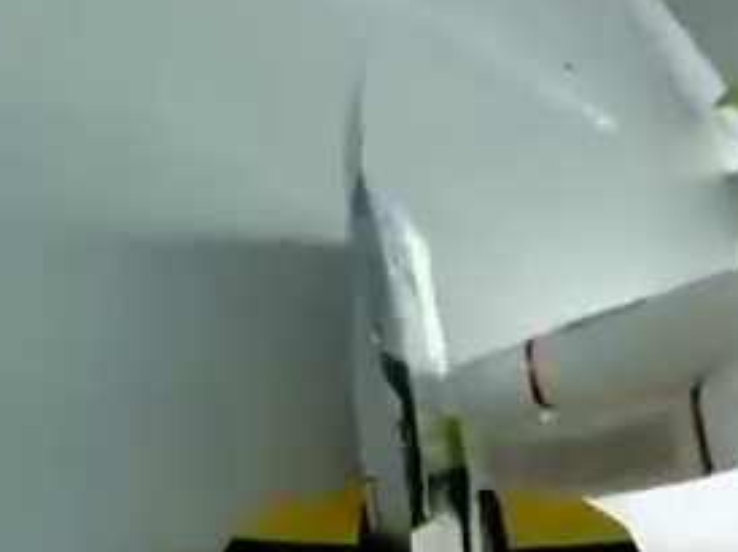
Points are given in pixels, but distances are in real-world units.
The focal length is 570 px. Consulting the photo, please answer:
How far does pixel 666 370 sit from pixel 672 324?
1.2 centimetres

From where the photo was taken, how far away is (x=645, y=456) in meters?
0.14

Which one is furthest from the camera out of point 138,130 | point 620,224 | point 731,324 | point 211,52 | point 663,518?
point 620,224

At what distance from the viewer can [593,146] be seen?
375 millimetres

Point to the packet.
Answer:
(410,475)

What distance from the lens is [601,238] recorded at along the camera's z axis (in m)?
0.33

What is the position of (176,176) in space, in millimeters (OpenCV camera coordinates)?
(-54, -27, 151)

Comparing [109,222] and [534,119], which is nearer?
[109,222]

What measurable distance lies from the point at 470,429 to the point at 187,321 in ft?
0.32

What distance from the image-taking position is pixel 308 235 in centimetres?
17.7

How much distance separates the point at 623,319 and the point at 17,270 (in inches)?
6.12

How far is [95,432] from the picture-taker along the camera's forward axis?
116 millimetres

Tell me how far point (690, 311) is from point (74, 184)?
16.0cm

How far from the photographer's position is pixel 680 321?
132mm

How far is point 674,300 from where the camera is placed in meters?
0.14

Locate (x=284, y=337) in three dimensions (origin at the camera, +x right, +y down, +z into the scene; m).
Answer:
(-0.024, 0.017, 0.159)

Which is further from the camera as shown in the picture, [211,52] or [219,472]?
[211,52]

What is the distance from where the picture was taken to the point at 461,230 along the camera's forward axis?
0.23m
